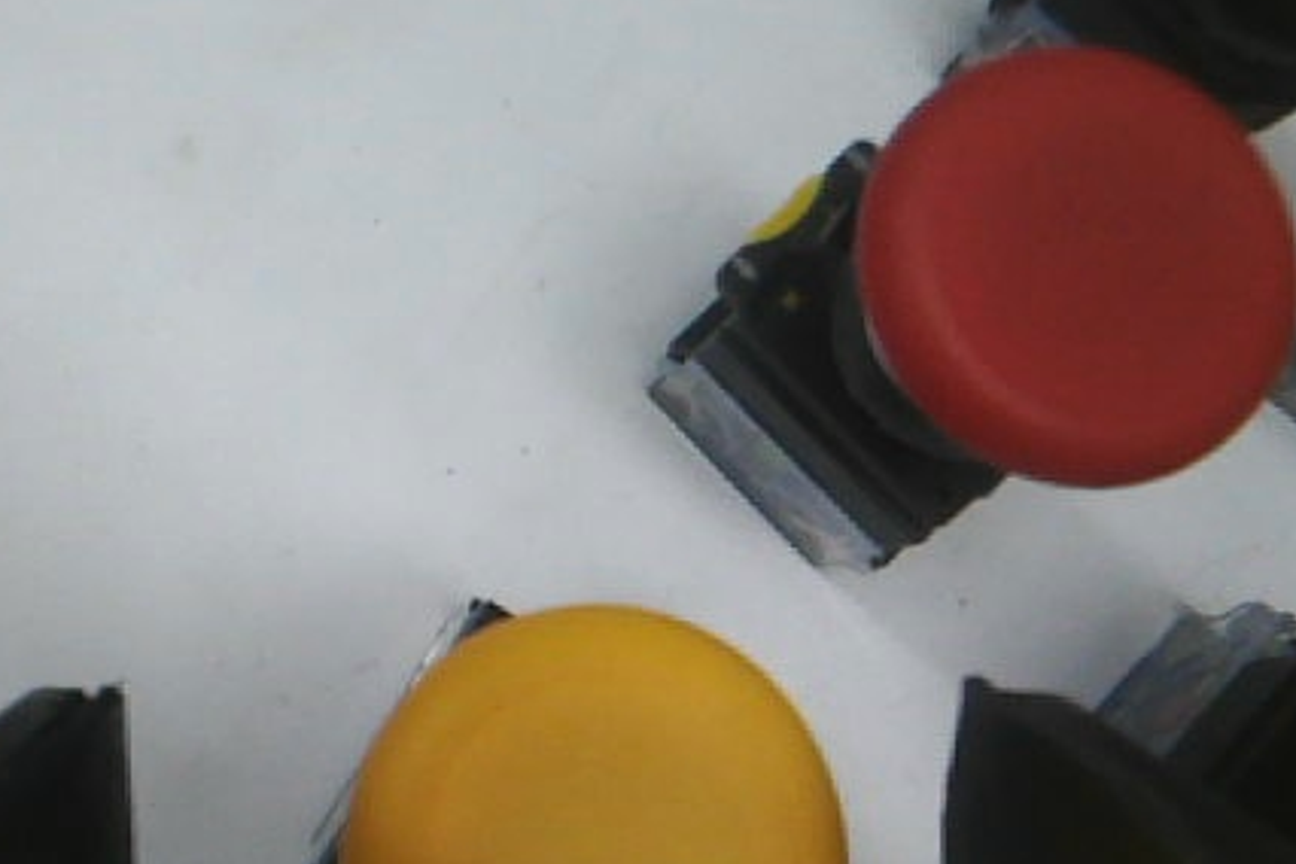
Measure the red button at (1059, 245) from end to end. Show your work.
Real span ~ 3.8 cm
Edges: (921, 107), (1239, 425)
Span in the image = sqrt((1239 - 921)**2 + (425 - 107)**2) = 450 px
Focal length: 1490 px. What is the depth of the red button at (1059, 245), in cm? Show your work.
Depth = focal length * real span / span in the image = 1490 * 3.8 / 450 = 12.6 cm
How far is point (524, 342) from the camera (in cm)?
19.4
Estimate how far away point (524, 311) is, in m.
0.195
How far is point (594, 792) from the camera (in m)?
0.111
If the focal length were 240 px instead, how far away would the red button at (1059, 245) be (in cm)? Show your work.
Depth = focal length * real span / span in the image = 240 * 3.8 / 450 = 2.0 cm
